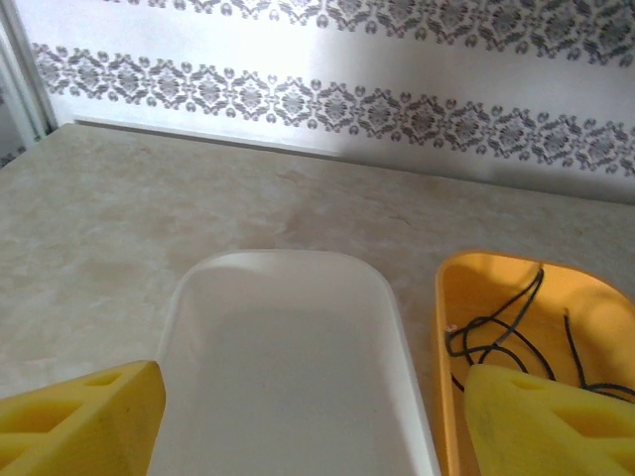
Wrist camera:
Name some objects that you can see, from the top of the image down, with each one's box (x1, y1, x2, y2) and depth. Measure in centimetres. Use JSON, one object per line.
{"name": "white plastic tray", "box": [149, 251, 440, 476], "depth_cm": 31.5}
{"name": "orange plastic tray", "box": [433, 252, 635, 476], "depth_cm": 35.4}

